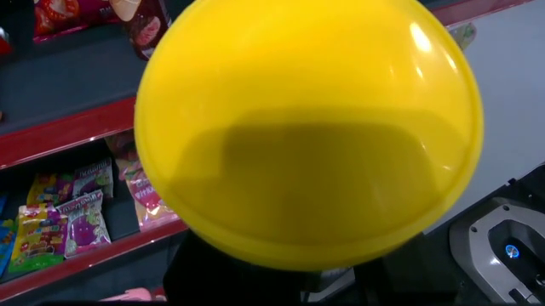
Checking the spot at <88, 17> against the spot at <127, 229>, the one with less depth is the spot at <88, 17>.
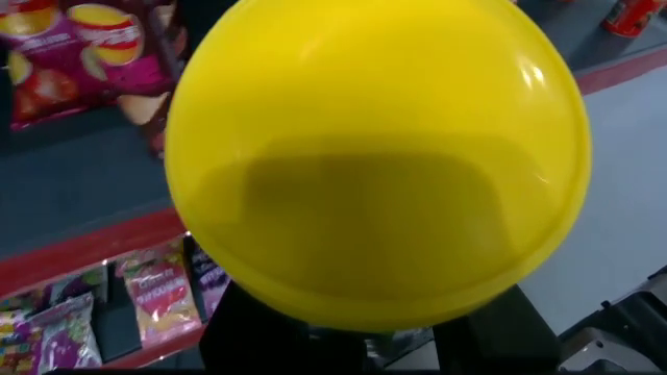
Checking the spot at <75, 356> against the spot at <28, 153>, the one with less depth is the spot at <28, 153>.
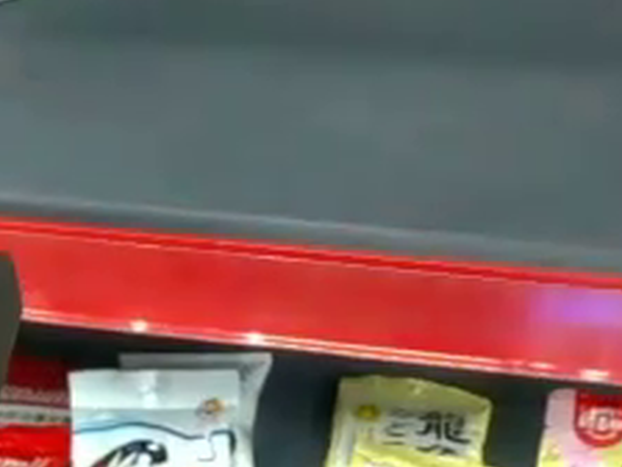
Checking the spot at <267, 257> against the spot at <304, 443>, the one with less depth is the spot at <267, 257>.
